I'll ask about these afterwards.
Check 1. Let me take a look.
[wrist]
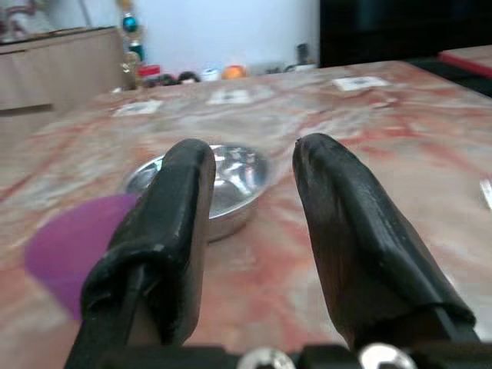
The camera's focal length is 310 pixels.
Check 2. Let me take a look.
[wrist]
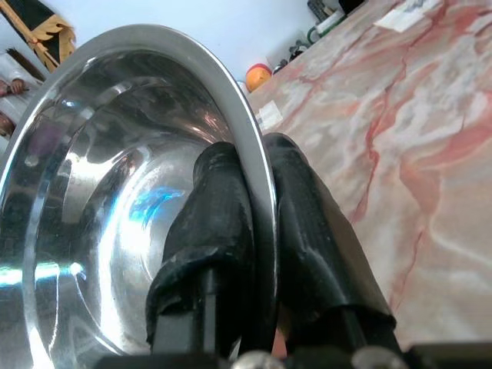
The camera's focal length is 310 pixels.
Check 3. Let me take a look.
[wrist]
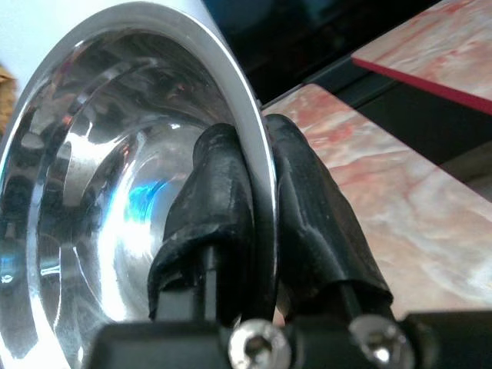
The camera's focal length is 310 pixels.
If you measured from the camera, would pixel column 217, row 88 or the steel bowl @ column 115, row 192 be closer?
pixel column 217, row 88
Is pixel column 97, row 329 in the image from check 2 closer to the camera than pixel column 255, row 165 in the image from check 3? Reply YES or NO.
NO
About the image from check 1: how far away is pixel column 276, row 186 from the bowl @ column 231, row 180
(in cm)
~5.1 centimetres
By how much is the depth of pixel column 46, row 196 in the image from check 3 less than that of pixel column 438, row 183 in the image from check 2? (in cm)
7.2 centimetres
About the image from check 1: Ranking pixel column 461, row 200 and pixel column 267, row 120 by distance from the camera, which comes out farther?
pixel column 267, row 120
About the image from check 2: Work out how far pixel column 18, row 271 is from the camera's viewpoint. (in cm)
~14.0 centimetres
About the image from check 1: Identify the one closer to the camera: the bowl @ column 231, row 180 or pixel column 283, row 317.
pixel column 283, row 317
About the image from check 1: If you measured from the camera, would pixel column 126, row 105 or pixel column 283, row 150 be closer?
pixel column 283, row 150
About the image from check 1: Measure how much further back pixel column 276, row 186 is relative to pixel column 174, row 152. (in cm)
~25.9 centimetres
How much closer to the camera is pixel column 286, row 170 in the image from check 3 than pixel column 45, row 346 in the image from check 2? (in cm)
7.0 centimetres
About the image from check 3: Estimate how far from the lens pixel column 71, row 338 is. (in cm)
~13.4 centimetres
